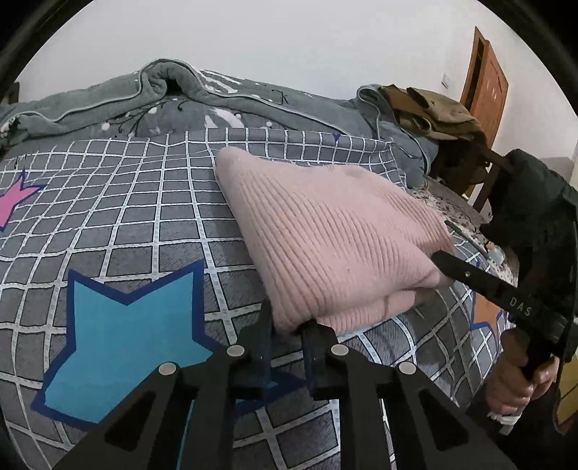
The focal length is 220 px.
Q: Range to the spot at (447,134) (inches)?
A: Looks like 22.3 in.
Q: Range to the spot at (348,378) (inches)?
A: Looks like 2.4 in.
Q: Range to the spot at (415,355) (inches)?
A: Looks like 5.9 in.
